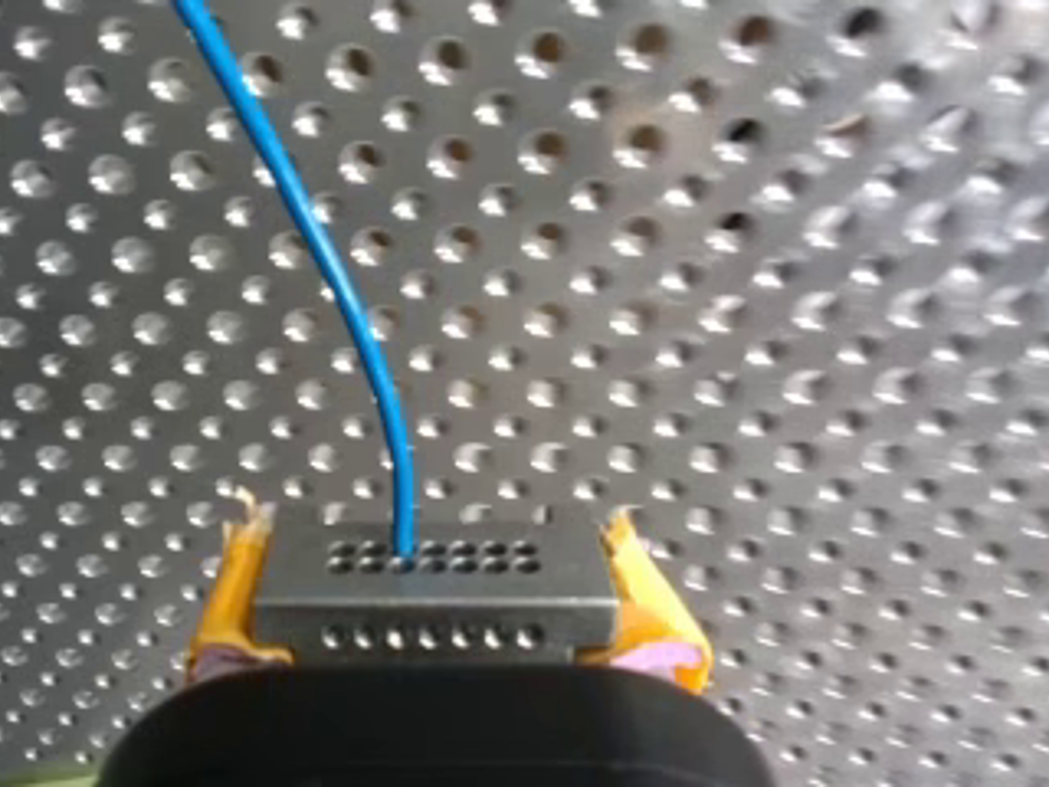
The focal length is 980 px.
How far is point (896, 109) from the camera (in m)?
0.197
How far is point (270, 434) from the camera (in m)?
0.266
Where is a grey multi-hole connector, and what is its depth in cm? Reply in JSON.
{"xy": [503, 591], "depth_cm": 11.2}
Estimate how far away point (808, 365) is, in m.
0.231
